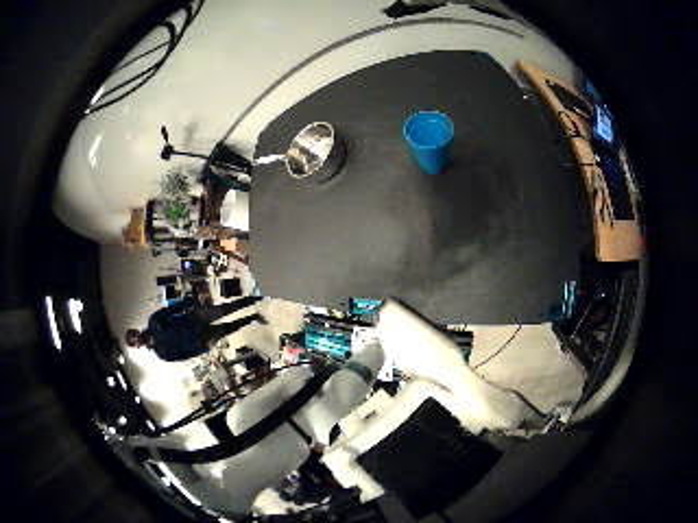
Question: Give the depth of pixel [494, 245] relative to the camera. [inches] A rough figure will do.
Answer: 11

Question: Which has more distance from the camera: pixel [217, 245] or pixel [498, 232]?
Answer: pixel [217, 245]

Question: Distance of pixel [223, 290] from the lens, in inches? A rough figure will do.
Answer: 91

